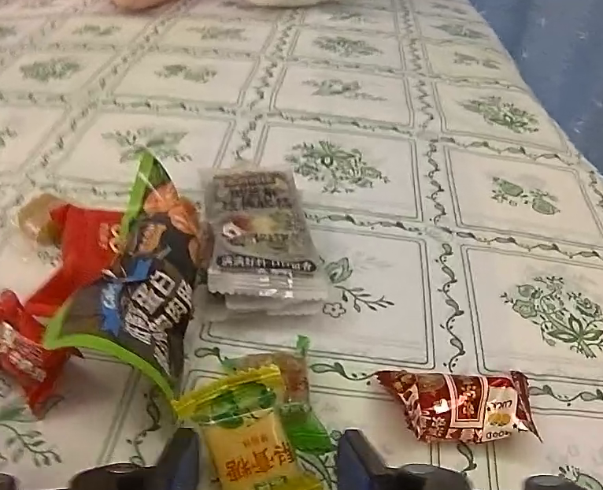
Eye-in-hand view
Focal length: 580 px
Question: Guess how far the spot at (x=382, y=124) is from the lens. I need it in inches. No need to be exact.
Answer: approx. 13 in

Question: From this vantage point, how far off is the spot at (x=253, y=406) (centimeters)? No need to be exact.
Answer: approx. 16 cm

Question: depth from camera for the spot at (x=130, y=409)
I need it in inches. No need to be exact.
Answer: approx. 7 in

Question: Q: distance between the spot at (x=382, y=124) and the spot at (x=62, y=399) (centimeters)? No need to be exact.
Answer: approx. 24 cm

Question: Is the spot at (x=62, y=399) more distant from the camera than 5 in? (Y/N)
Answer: Y

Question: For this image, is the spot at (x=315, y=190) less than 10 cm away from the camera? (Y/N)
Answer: N

